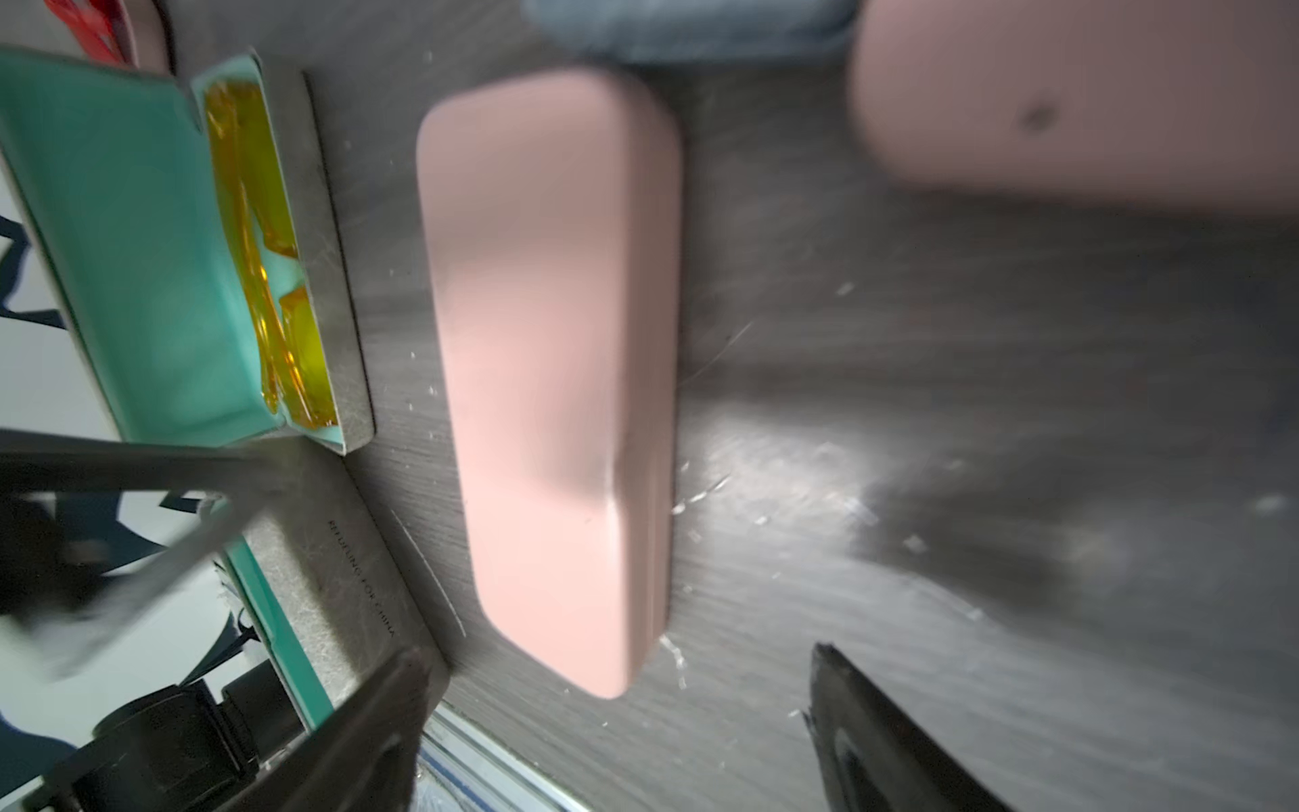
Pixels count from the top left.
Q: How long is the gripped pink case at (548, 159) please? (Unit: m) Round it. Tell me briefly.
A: Roughly 0.16 metres.
